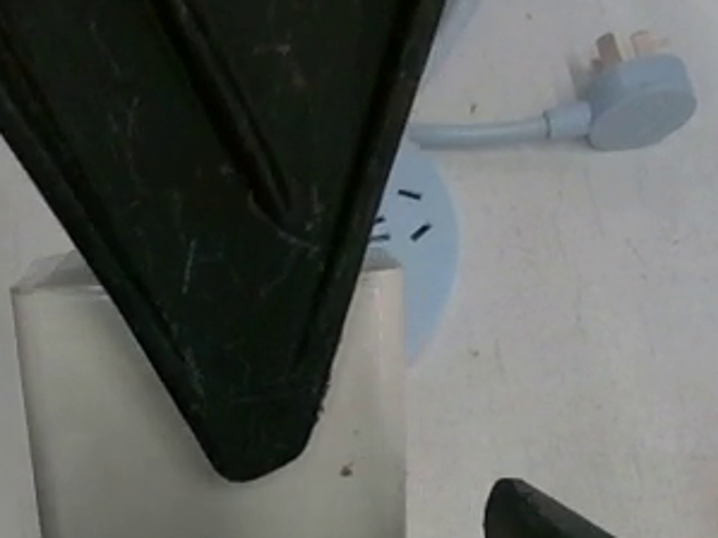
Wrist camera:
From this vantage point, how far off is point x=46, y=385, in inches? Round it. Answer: Approximately 5 inches.
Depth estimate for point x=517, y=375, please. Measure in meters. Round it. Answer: Around 0.33 meters.
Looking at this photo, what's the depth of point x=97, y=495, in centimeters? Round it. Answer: Looks like 12 centimeters.
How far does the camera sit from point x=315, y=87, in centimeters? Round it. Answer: It's 11 centimeters away.
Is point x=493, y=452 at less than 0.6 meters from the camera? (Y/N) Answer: Y.
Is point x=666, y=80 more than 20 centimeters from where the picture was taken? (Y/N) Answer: Y.
